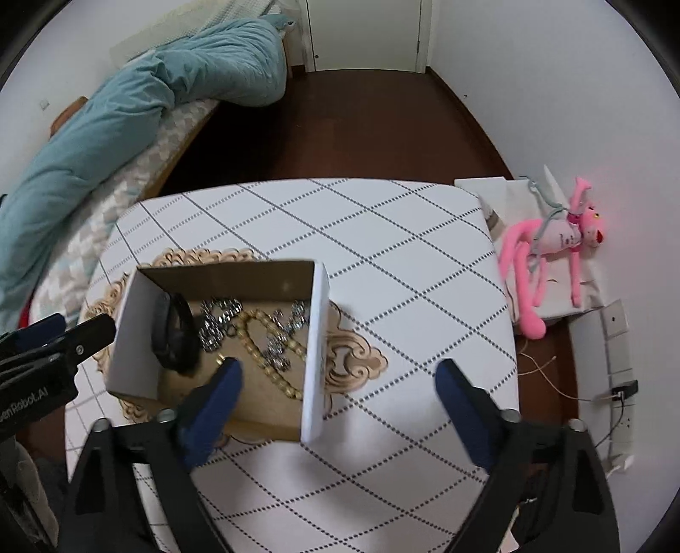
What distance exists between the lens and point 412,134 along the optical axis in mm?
1061

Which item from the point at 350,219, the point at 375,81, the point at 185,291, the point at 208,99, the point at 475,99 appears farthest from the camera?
the point at 375,81

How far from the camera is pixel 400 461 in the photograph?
0.588 ft

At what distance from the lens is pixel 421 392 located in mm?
203

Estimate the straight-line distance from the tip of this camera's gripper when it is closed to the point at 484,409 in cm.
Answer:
7.6

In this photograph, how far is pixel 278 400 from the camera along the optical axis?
0.674ft

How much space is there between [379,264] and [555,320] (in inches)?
24.68

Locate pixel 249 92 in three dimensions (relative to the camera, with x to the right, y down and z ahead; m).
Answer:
(-0.314, -0.694, 0.692)

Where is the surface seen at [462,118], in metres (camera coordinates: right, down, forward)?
(0.708, -0.977, 1.140)

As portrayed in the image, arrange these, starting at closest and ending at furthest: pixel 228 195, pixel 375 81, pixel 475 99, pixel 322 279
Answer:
pixel 322 279
pixel 228 195
pixel 475 99
pixel 375 81

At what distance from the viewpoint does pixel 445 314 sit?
0.231 m

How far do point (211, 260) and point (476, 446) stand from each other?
291 millimetres

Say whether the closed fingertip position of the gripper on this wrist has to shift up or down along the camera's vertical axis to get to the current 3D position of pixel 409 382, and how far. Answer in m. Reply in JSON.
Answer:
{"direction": "down", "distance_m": 0.043}

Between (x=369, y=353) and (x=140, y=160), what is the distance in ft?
1.927

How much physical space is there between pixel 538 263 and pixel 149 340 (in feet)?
2.529

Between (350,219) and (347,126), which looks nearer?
(350,219)

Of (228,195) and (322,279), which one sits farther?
(228,195)

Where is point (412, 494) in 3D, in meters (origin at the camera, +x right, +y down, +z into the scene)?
(0.063, 0.173, 0.165)

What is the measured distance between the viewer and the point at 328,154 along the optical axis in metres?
1.009

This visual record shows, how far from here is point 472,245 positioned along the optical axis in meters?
0.260

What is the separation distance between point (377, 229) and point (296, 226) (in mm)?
89

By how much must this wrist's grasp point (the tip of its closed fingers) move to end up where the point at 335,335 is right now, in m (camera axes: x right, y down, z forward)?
(-0.003, 0.004, 0.100)

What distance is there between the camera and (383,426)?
193 mm

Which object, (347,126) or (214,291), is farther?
(347,126)

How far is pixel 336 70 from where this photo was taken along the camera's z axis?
1.511 meters

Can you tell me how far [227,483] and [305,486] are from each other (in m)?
0.073

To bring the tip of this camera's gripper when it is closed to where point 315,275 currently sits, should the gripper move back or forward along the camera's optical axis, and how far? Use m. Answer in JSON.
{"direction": "forward", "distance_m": 0.045}
